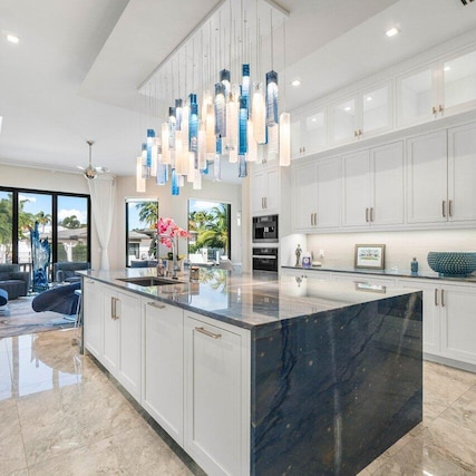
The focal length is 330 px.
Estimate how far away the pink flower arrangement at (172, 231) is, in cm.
306.1
